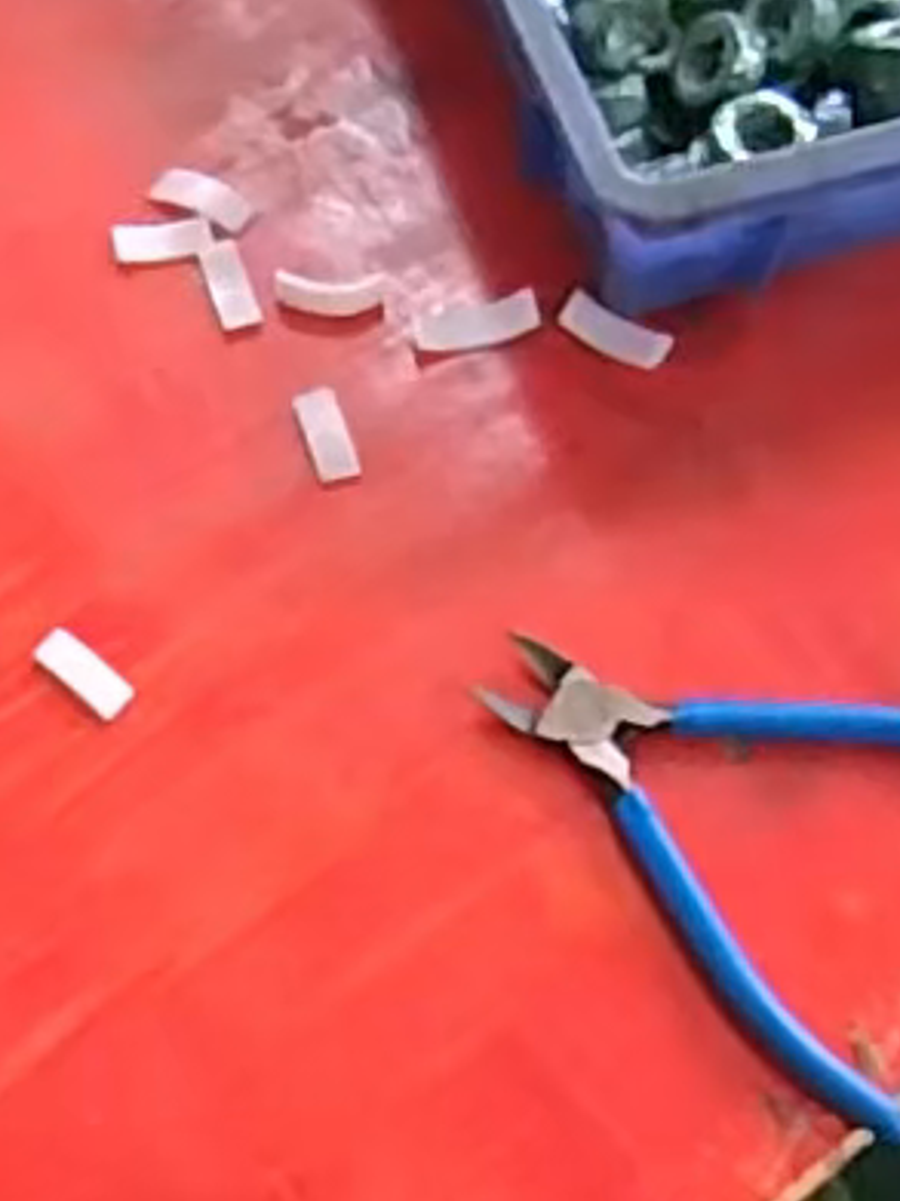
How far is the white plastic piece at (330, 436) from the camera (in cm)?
51.6
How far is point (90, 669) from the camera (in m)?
0.477
